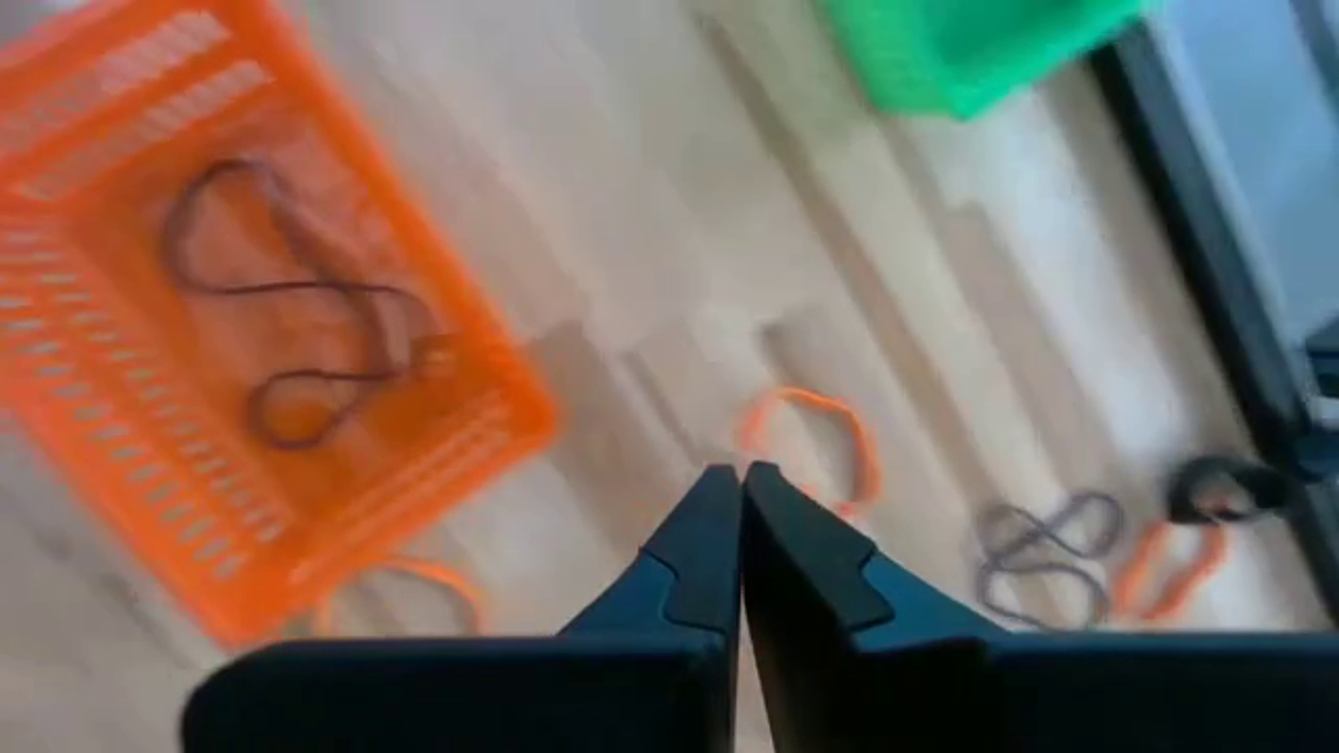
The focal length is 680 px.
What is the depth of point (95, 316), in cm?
20.8
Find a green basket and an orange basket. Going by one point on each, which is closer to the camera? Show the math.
Green basket: at (969, 34), depth ≈ 26.9 cm
Orange basket: at (201, 189), depth ≈ 21.7 cm
Compare the depths: 21.7 < 26.9
Closer: orange basket
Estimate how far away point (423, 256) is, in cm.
19.7
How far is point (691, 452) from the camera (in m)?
0.266
